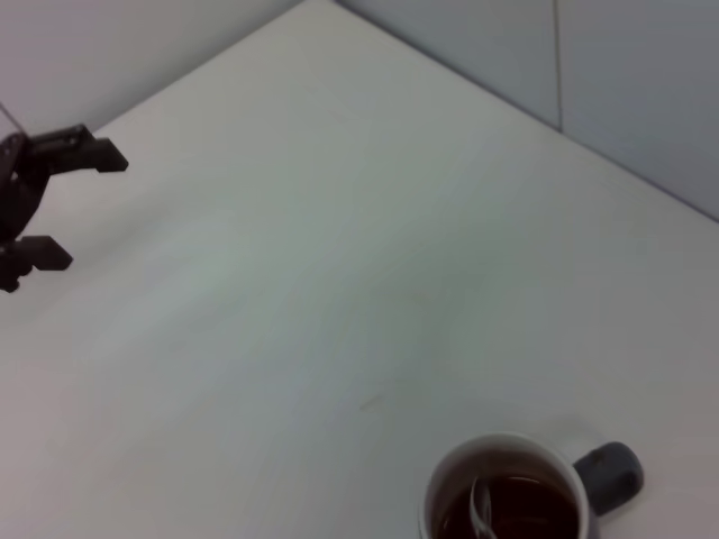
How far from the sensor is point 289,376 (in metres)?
0.497

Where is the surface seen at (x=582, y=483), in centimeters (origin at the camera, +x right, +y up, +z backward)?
(10.4, -10.3, -33.2)

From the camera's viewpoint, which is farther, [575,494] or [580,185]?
[580,185]

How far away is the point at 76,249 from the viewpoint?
0.639m

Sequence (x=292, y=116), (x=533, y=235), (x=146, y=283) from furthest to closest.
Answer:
(x=292, y=116)
(x=146, y=283)
(x=533, y=235)

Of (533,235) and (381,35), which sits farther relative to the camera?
(381,35)

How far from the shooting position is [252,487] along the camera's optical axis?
45.2cm

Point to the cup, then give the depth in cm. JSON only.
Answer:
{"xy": [445, 500], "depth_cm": 35.3}

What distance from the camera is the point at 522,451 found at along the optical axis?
0.340 meters

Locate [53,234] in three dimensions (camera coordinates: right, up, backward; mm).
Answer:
(-302, 36, -662)

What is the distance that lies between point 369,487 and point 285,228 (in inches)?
9.64

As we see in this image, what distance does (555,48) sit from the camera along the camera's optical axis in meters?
0.515

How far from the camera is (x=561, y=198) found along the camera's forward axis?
0.534m

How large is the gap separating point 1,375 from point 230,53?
422 mm

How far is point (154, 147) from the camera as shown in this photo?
27.80 inches

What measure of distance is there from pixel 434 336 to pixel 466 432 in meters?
0.077

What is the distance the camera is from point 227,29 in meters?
0.792

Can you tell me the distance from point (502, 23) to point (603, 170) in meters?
0.143
